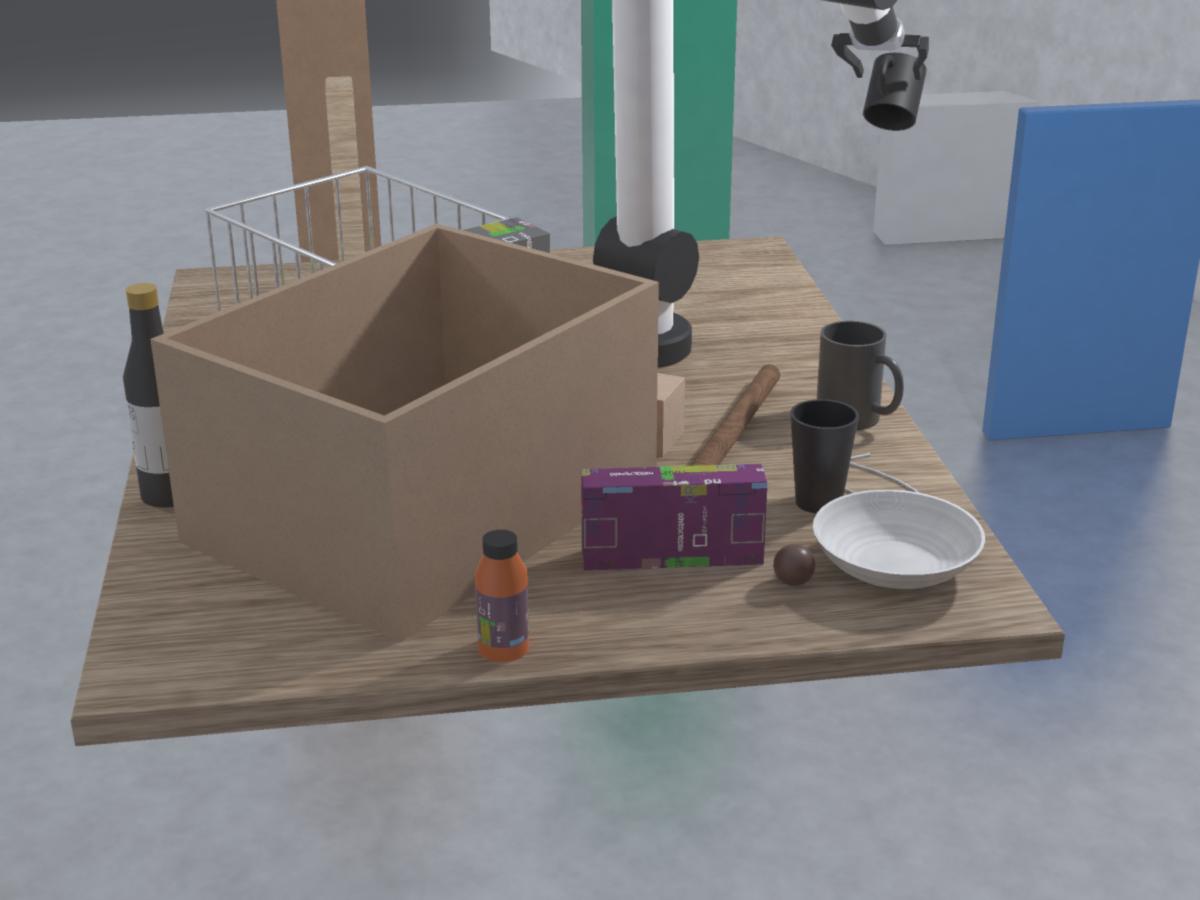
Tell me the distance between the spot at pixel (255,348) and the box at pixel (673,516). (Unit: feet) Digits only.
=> 1.5
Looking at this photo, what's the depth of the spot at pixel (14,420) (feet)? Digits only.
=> 12.3
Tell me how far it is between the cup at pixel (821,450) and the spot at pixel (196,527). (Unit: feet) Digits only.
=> 2.0
